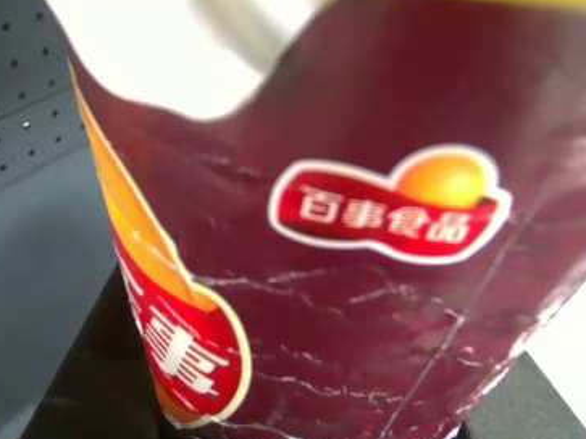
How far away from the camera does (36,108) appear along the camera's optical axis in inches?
14.14

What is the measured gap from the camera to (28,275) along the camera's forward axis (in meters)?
0.316

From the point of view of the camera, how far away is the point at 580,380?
1.533 ft

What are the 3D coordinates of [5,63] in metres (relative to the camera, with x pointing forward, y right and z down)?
(0.321, -0.184, -0.100)

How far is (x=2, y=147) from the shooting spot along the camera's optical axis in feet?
1.148

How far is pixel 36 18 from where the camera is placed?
0.326 meters

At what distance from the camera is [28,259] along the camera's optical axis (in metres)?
0.325

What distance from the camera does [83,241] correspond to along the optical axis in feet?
1.134

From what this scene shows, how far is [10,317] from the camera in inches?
11.52

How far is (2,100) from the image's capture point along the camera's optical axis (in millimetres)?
332
